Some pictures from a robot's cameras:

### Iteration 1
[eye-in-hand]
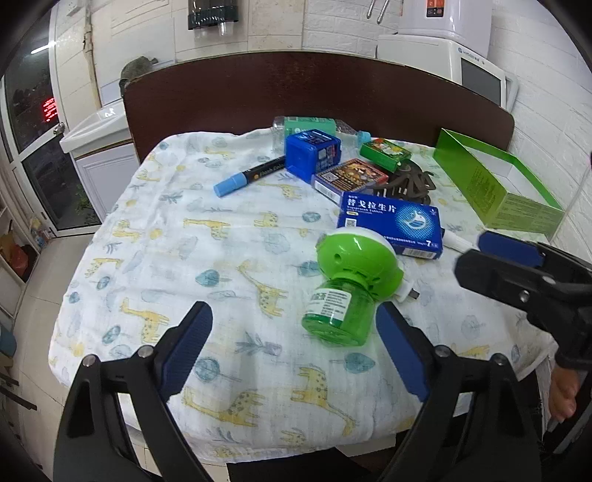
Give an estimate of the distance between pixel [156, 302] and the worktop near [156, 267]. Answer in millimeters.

40 mm


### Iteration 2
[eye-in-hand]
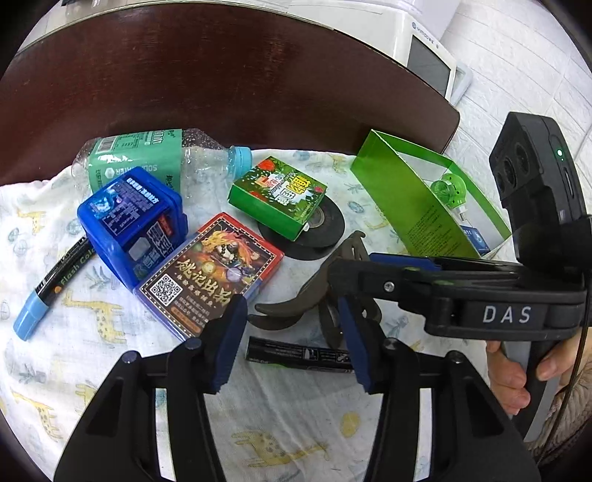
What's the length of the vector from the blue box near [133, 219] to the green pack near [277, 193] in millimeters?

99 mm

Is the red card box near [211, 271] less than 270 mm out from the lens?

Yes

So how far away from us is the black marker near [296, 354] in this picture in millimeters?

117 mm


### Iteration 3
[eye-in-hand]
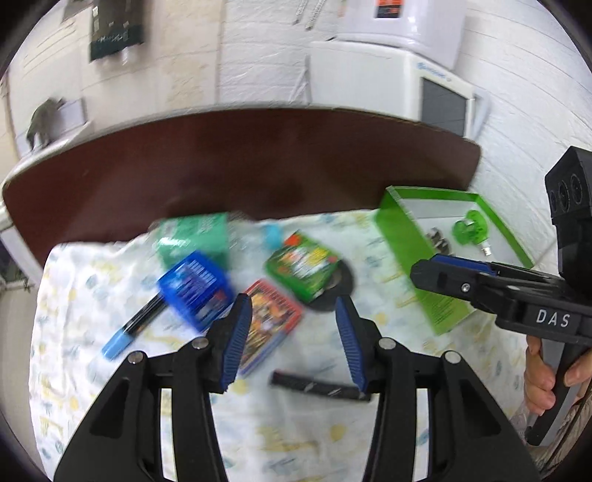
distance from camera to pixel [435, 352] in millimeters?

204 mm


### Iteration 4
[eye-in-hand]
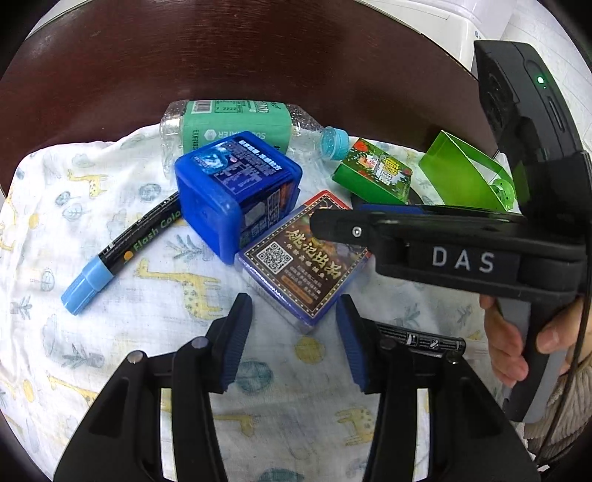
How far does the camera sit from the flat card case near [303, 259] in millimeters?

127 mm

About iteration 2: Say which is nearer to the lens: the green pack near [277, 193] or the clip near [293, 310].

The clip

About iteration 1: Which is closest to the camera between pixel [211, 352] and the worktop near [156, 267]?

Pixel [211, 352]


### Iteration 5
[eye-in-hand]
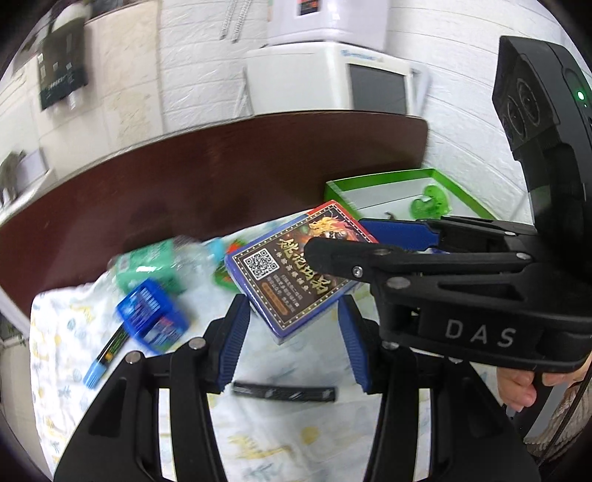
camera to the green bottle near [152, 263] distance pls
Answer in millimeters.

204 mm

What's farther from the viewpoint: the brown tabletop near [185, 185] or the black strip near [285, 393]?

The brown tabletop

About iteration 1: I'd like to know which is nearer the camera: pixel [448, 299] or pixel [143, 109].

Pixel [448, 299]

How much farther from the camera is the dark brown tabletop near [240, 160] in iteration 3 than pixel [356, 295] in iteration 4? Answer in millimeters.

77 mm

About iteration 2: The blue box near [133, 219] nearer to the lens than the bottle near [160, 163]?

Yes

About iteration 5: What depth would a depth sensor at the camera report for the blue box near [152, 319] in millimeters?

164 mm

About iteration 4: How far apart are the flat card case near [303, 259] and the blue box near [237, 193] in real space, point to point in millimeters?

53 mm

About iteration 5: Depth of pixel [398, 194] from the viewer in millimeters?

394 mm

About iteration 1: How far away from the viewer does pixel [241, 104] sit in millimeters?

302 mm

